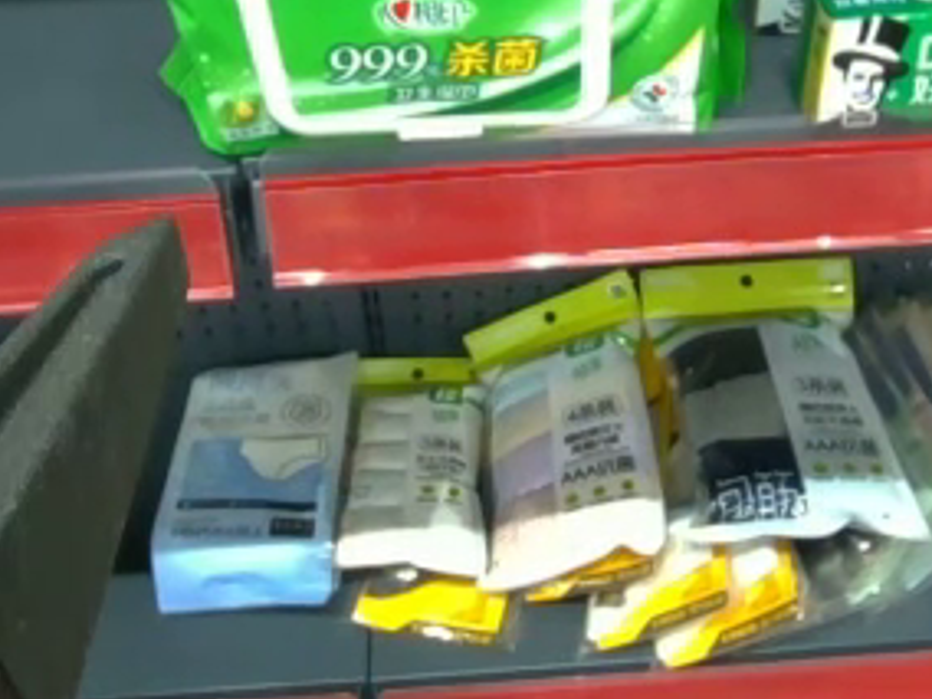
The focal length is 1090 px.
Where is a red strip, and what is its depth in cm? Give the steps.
Pixel: (812, 195)
Edges: (913, 139), (920, 241)
Apparent size = sqrt((920 - 913)^2 + (241 - 139)^2) = 102 px
Real size: about 3.8 cm
Distance = focal length * real size / apparent size = 1090 * 3.8 / 102 = 40.6 cm
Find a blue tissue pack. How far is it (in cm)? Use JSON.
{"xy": [241, 533], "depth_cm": 71.8}
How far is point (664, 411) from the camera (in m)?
0.763
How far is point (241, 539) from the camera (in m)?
0.715
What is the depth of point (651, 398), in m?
0.774
